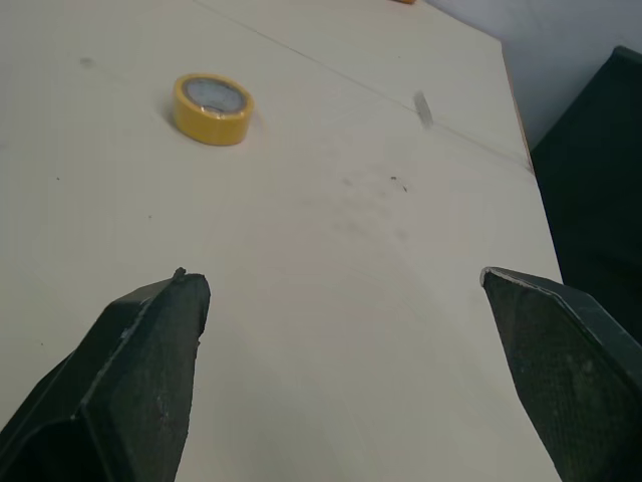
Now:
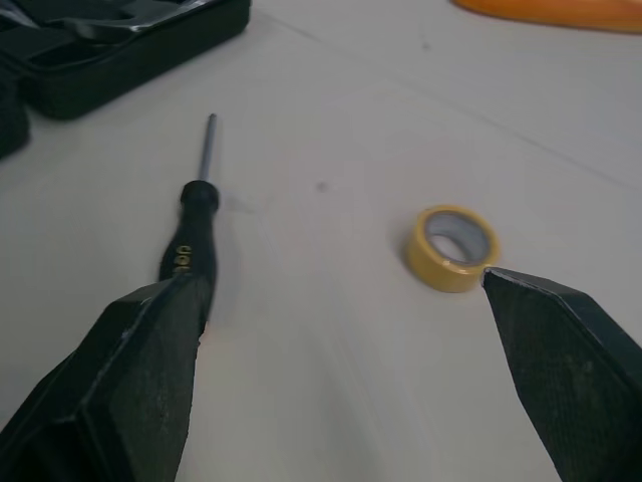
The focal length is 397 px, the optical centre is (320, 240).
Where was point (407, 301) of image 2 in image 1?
[169, 146]
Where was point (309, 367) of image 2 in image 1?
[57, 185]
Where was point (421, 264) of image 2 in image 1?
[181, 116]
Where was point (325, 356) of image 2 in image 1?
[76, 179]
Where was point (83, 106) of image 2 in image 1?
out of view
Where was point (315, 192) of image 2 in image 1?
[77, 65]
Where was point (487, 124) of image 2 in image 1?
[262, 39]
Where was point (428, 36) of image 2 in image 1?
out of view
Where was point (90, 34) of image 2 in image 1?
out of view
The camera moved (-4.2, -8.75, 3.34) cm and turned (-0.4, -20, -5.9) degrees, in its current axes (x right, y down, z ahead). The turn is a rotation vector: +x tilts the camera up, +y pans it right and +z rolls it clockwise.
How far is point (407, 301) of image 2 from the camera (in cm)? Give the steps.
Same point in image 1: (169, 146)
Lens distortion: small
Without the rotation = (169, 146) rotated by (0.4, 20, 5.9) degrees = (324, 142)
Parallax in y = 142 - 301 = -159 px
Pixels from centre = 142 - 240 = -98 px
Depth = (focal length · move down - pixels from centre · move ahead) / parallax = (397 · (-8.75) - (-98) · 3.34) / (-159) = (-3473.75 - (-327.32)) / (-159) = -3146.43 / (-159) = 19.8 cm
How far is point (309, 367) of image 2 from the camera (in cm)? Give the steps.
Same point in image 1: (57, 185)
Lens distortion: small
Without the rotation = (57, 185) rotated by (0.4, 20, 5.9) degrees = (230, 174)
Parallax in y = 174 - 367 = -193 px
Pixels from centre = 174 - 240 = -66 px
Depth = (focal length · move down - pixels from centre · move ahead) / parallax = (397 · (-8.75) - (-66) · 3.34) / (-193) = (-3473.75 - (-220.44)) / (-193) = -3253.31 / (-193) = 16.9 cm
